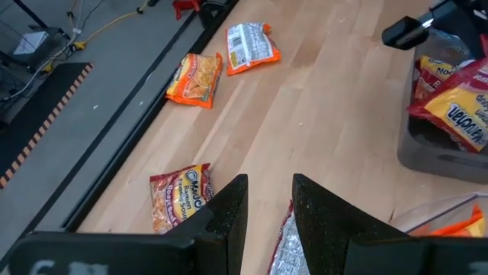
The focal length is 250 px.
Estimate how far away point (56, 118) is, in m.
2.03
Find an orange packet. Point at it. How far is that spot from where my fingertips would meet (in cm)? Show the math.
Where the fingertips would meet: at (269, 183), depth ≈ 11.0 cm
Orange packet: at (192, 88), depth ≈ 52.7 cm
Forward = object depth − fingertip depth = 52.7 − 11.0 = 41.7 cm
Right of the fingertips ≈ -12.5 cm
Down from the fingertips ≈ -12.9 cm
Total distance = √(forward² + right² + down²) = √(41.7² + (-12.5)² + (-12.9)²) = 45.4 cm
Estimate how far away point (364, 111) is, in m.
0.43
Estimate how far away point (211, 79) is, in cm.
54.6
